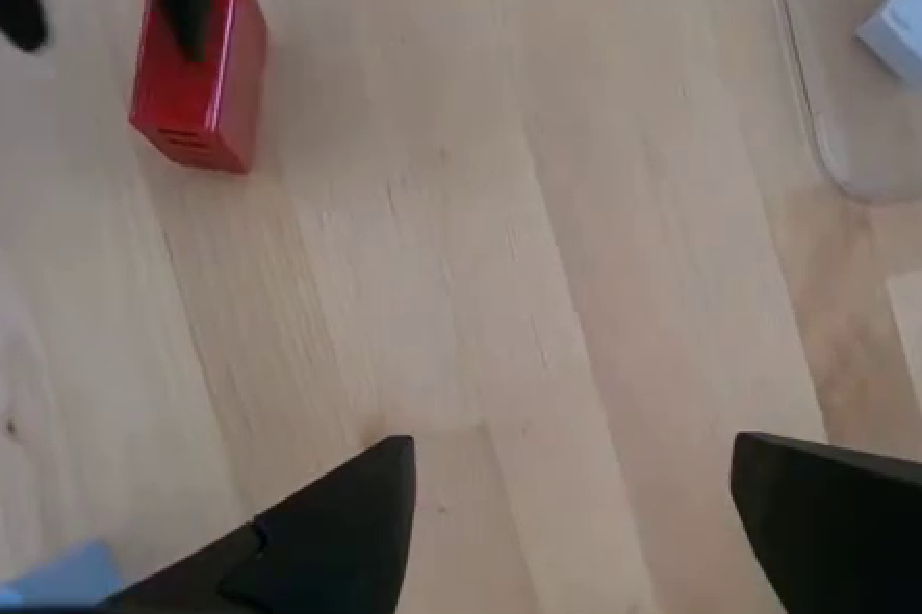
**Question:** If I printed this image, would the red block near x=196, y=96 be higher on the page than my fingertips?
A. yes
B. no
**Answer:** A

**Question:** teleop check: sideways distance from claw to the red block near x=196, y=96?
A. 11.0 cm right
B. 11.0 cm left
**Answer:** B

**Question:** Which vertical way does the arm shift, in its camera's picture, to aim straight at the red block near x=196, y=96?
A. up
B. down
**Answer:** A

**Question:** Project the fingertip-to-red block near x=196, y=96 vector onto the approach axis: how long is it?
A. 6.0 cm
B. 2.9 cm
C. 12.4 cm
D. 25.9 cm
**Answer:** C

